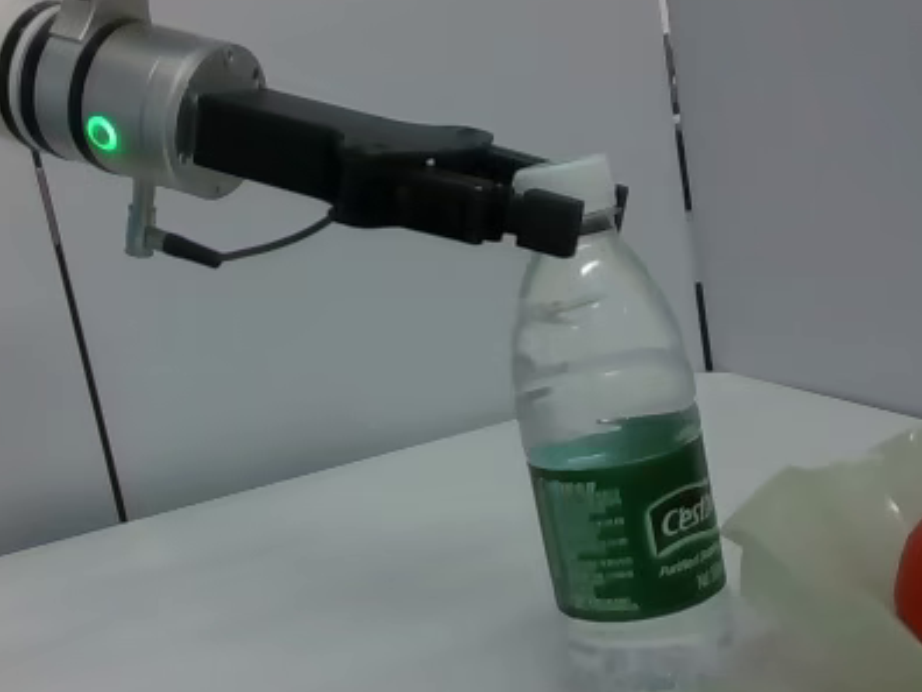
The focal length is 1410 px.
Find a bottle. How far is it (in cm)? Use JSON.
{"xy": [601, 373], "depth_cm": 45.3}
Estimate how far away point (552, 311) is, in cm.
46.1
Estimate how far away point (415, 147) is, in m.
0.45
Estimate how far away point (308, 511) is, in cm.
80.5
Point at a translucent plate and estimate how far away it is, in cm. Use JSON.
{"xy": [820, 532], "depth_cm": 52.2}
